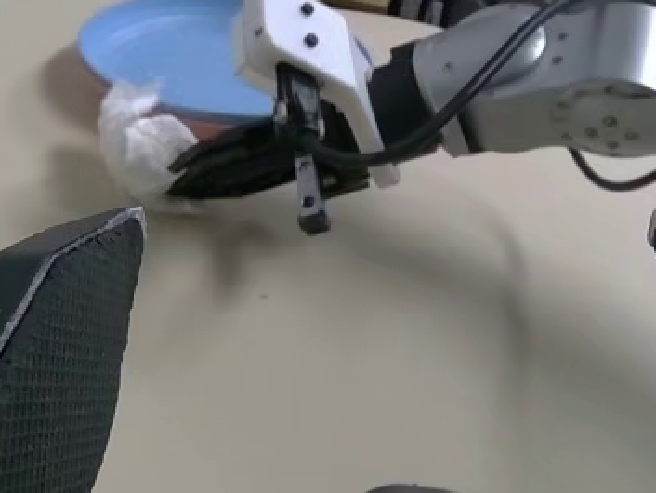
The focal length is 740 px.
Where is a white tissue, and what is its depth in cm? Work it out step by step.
Pixel: (138, 142)
Endpoints: (101, 150), (190, 146)
Size in pixels = sqrt((190 - 101)**2 + (150 - 146)**2) = 89 px
True size ~ 4.4 cm
Depth = focal length * true size / size in pixels = 740 * 4.4 / 89 = 36.6 cm
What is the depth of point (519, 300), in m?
0.359
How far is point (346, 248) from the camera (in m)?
0.372
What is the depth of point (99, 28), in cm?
48.5
